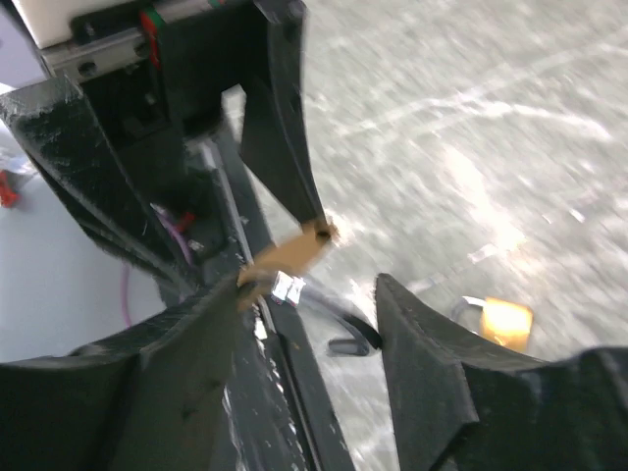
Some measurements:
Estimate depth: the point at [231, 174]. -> 49.5 cm
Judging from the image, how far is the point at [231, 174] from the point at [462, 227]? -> 29.5 cm
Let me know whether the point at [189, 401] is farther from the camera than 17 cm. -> nope
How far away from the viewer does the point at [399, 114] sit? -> 40.4 cm
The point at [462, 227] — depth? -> 34.0 cm
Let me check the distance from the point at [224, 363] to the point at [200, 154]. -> 44.7 cm
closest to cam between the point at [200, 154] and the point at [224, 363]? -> the point at [224, 363]
